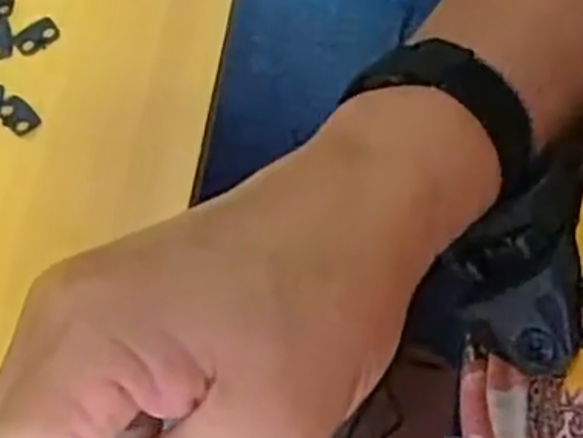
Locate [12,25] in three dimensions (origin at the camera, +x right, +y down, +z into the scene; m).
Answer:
(-0.118, -0.082, 0.376)

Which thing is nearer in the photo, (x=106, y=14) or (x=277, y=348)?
(x=277, y=348)

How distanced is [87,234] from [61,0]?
10.5cm

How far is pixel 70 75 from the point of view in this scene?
1.208ft

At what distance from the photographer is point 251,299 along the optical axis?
19.0cm

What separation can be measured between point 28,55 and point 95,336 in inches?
8.81

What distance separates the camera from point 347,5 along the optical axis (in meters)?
0.43

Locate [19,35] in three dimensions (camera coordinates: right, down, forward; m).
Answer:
(-0.115, -0.078, 0.375)

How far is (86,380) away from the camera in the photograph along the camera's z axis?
182 mm

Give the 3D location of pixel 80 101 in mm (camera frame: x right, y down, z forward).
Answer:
(-87, -49, 365)

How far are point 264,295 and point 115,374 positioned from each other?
0.03 m

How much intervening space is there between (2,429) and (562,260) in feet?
0.49

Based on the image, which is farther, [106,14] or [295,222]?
[106,14]

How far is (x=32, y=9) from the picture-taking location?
1.237 ft

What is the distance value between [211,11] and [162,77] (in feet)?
0.12

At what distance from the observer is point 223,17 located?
14.70 inches

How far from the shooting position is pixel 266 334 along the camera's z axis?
0.19 meters

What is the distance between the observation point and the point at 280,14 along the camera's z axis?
0.42 m

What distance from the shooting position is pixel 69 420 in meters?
0.18
